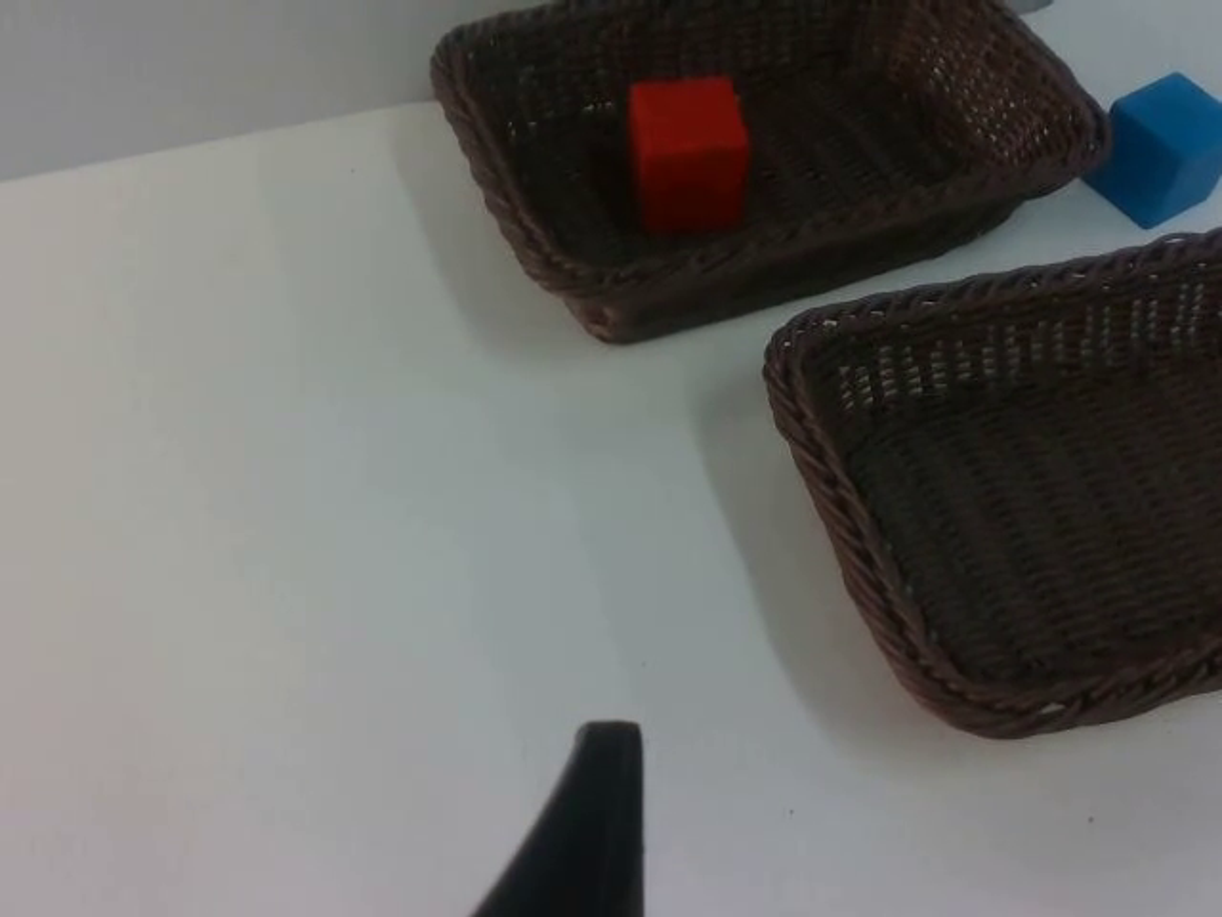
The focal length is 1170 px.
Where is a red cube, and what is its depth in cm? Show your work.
Pixel: (690, 132)
Edge pixels: (685, 81), (696, 232)
Size in pixels = sqrt((696 - 685)**2 + (232 - 81)**2) = 151 px
Actual size ~ 6.9 cm
Depth = focal length * actual size / size in pixels = 1170 * 6.9 / 151 = 53.5 cm
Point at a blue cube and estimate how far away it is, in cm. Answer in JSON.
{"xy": [1165, 167], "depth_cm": 58.4}
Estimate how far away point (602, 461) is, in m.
0.519
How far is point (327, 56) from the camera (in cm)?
60.8
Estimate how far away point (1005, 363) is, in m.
0.520
